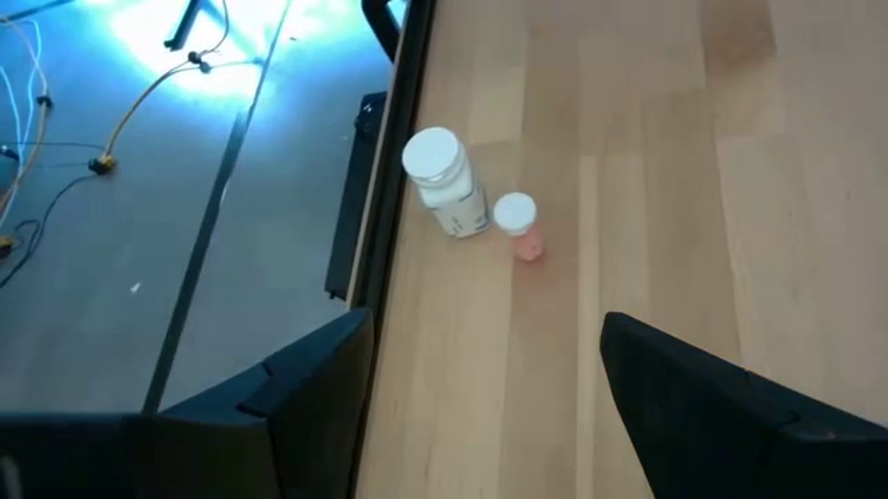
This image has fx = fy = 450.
Q: For the gripper to line itself up with the small pink bottle at <516, 207>, does it need to move left or right?
A: right
Q: The white bottle at <433, 158> left of gripper?
A: Yes
